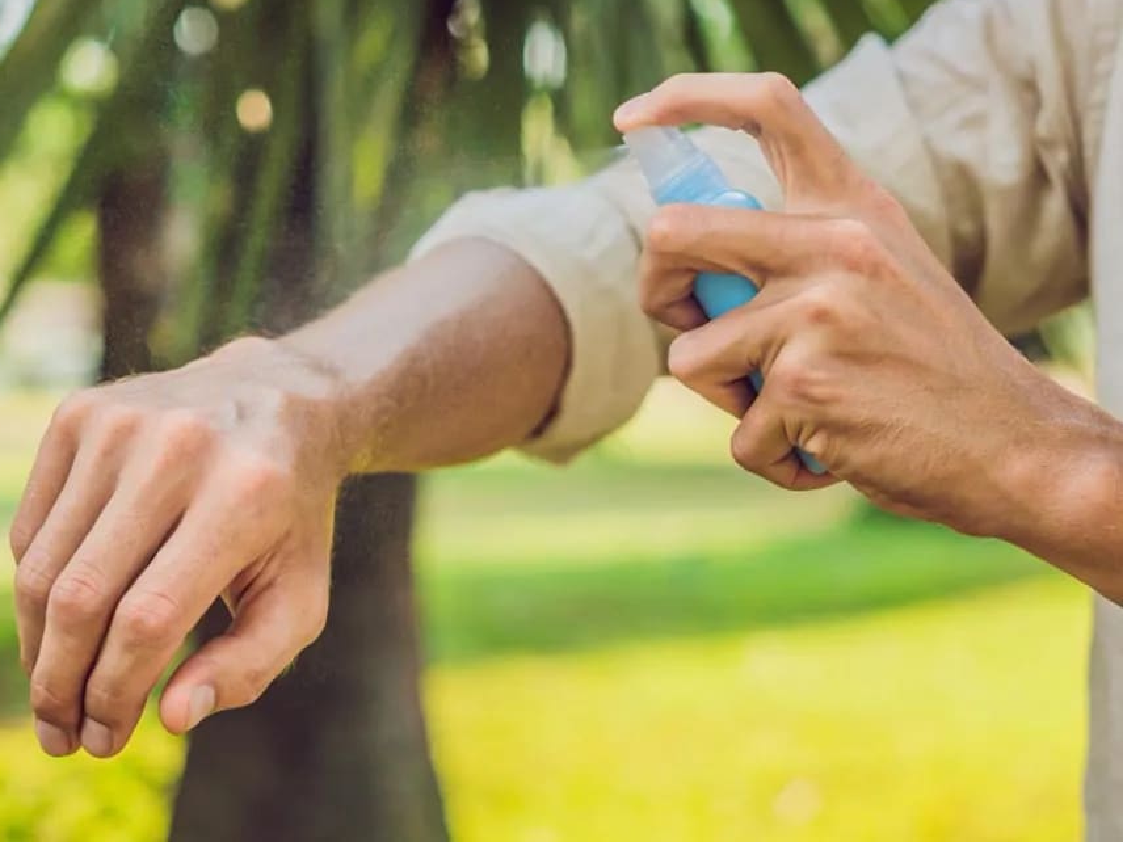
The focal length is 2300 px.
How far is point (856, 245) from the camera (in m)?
0.68
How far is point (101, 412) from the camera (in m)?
0.68
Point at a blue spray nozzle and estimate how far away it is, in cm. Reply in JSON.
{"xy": [699, 188], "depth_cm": 69.9}
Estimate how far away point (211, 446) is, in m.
0.68
